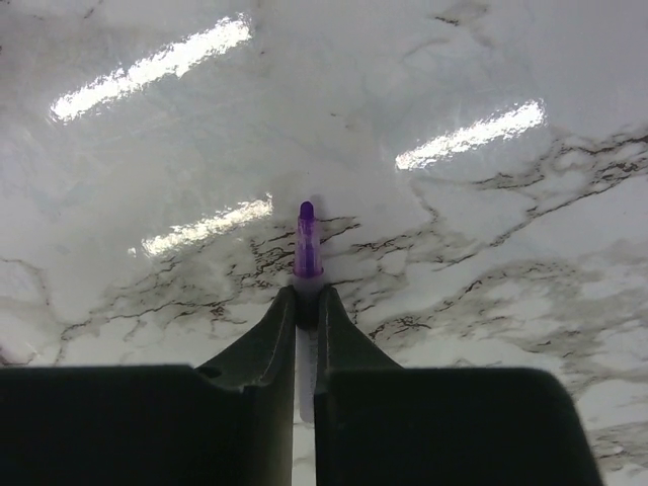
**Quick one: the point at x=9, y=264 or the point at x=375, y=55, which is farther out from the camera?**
the point at x=9, y=264

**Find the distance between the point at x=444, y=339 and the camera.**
6.3 inches

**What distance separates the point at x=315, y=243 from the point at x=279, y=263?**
0.7 inches

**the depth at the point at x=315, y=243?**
5.4 inches

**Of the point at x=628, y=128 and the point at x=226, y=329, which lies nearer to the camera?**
the point at x=628, y=128

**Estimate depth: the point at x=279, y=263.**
5.7 inches

